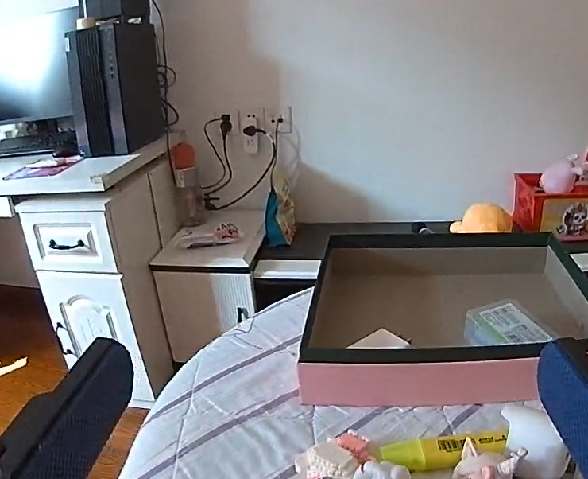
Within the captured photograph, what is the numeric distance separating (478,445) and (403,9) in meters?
1.37

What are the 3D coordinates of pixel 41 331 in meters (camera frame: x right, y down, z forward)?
(-1.040, 0.391, 1.805)

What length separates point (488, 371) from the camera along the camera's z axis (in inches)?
14.46

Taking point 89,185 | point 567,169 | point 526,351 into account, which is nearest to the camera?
point 526,351

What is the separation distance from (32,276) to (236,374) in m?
1.92

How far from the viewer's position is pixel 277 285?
134.8 centimetres

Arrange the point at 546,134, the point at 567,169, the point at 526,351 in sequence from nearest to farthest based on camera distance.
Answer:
the point at 526,351, the point at 567,169, the point at 546,134

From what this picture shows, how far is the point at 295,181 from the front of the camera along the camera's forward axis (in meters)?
1.62

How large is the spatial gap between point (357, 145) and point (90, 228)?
858 mm

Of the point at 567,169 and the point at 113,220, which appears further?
the point at 567,169

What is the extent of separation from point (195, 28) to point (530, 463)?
1.53m

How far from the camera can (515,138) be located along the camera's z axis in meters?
1.45

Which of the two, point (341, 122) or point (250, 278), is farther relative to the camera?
point (341, 122)

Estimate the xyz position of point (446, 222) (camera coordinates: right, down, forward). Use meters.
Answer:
(0.496, -0.052, 1.550)

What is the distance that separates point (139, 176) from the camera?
1.31m

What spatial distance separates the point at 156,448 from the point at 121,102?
3.630ft

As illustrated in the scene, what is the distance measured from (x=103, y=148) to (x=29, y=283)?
109.2 cm

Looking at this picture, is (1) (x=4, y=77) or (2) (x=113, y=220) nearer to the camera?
(2) (x=113, y=220)

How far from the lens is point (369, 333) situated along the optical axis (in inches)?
18.92

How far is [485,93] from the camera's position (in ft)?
4.65

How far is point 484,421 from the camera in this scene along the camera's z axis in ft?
1.19

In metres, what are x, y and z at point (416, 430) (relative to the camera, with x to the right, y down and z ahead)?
(0.095, 0.154, 0.363)

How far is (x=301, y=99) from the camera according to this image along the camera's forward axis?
151.3 centimetres
